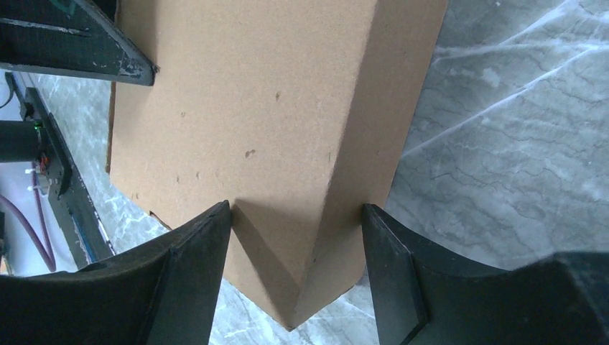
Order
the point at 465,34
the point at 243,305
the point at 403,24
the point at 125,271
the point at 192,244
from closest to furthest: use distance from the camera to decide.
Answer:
the point at 125,271, the point at 192,244, the point at 403,24, the point at 465,34, the point at 243,305

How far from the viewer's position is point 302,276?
0.413 ft

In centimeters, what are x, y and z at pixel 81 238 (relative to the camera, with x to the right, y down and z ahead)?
(-32.1, 9.5, 43.3)

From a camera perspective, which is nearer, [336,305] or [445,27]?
[445,27]

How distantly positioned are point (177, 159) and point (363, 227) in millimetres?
109

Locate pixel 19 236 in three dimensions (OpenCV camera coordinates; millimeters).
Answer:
(-618, 140, 657)

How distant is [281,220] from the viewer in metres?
0.131

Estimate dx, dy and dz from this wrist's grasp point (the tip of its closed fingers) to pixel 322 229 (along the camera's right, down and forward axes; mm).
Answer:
(10, 4, -27)

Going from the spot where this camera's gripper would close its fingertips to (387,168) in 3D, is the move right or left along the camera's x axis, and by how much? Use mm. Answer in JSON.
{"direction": "right", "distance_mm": 43}

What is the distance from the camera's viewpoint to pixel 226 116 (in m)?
0.148

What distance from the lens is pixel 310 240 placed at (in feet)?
0.402

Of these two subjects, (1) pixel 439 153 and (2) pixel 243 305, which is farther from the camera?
(2) pixel 243 305

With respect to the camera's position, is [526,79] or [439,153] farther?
[439,153]

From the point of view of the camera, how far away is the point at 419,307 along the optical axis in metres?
0.071

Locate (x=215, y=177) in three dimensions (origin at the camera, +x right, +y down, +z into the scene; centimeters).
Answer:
(-4.7, 0.3, 15.6)

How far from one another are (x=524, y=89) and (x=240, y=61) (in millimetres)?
122

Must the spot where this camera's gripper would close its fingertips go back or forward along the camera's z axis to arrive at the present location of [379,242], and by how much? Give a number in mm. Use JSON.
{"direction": "back", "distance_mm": 41}

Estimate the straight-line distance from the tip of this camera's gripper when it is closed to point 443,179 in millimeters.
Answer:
71

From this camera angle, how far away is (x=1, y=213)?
0.708 m

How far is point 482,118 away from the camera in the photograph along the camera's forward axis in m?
0.137

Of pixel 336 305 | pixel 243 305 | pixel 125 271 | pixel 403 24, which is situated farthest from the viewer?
pixel 243 305

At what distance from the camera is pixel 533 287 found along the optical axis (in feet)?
0.129

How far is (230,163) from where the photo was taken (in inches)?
5.83

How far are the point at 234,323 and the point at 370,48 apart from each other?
23.6 centimetres

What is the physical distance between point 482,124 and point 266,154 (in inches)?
3.80

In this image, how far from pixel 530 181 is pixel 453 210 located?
3.3cm

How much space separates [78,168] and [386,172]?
0.458 metres
